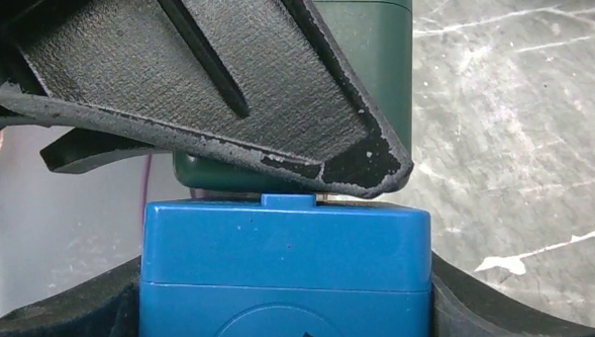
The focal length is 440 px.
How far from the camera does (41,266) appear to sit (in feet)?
1.82

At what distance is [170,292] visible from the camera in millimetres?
87

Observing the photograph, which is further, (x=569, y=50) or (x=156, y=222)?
(x=569, y=50)

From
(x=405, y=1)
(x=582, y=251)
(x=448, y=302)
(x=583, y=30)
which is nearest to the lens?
(x=448, y=302)

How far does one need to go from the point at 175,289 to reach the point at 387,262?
0.04 m

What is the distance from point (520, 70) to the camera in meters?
0.32

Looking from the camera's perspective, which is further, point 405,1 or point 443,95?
point 443,95

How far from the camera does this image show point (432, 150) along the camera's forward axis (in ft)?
1.12

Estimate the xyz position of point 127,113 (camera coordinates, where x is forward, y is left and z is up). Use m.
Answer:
(0.090, 0.034, 0.011)

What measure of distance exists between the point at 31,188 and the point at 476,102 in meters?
0.56

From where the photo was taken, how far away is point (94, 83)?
0.09 metres

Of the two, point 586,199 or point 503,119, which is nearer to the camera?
point 586,199

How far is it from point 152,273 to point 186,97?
1.42 inches

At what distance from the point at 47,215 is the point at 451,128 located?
19.88 inches

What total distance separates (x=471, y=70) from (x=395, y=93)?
26.7 centimetres

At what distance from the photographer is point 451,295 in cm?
8.4

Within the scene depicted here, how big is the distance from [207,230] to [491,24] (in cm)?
32.4

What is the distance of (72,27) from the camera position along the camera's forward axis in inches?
3.64

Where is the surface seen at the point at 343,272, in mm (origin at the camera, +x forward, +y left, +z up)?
(86, -9, -21)

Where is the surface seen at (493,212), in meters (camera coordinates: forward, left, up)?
(0.310, -0.142, -0.031)

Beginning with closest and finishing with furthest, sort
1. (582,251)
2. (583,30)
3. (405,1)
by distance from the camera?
(405,1) → (582,251) → (583,30)

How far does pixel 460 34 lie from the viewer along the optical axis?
1.137 ft

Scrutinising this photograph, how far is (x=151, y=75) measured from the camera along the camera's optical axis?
0.09m
